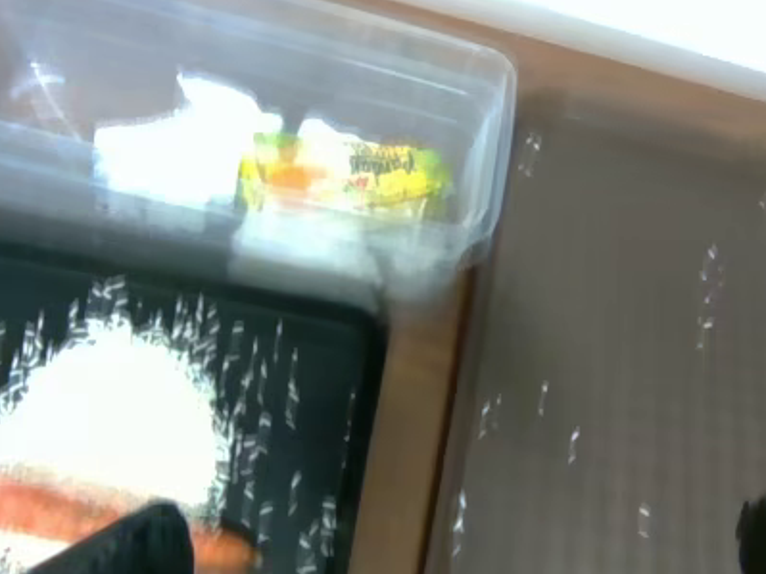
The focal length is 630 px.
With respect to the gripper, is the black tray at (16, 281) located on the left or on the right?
left
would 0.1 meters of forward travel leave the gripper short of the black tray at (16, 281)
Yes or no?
Yes
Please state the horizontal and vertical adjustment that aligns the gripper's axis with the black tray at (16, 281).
0.245 meters to the left and 0.062 meters down
